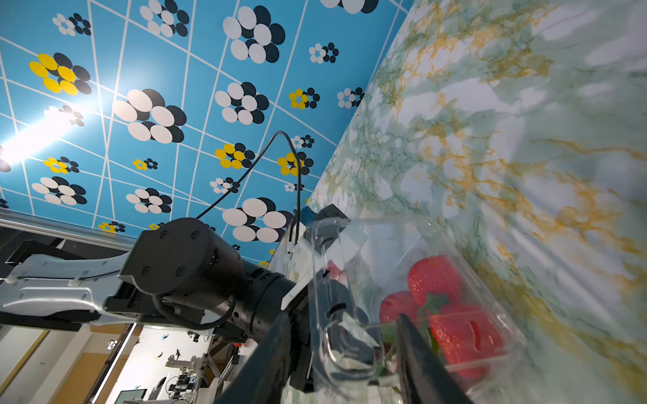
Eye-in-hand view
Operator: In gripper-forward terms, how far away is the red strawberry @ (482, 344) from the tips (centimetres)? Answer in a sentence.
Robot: Projected onto the approach axis, the distance from the fingertips to the red strawberry @ (482, 344) comes to 1.8 cm.
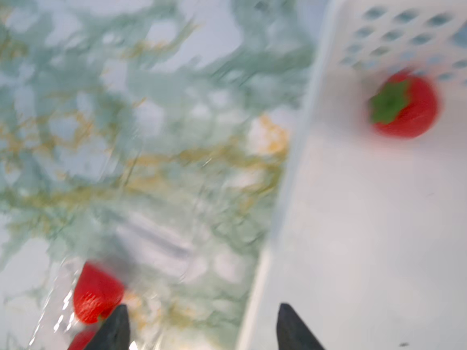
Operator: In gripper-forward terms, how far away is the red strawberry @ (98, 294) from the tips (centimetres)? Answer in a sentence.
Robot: Projected onto the approach axis, the distance from the fingertips to the red strawberry @ (98, 294) comes to 8.8 cm.
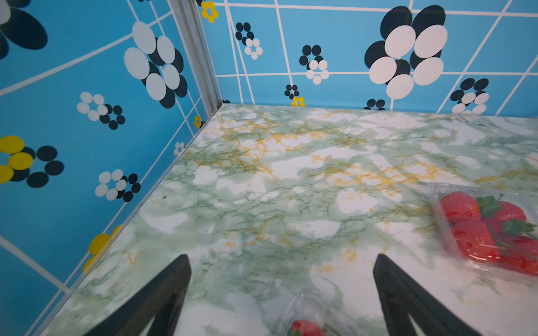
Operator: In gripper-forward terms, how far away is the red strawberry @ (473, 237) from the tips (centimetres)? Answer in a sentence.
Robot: Projected onto the approach axis, the distance from the fingertips to the red strawberry @ (473, 237) comes to 8.0 cm.
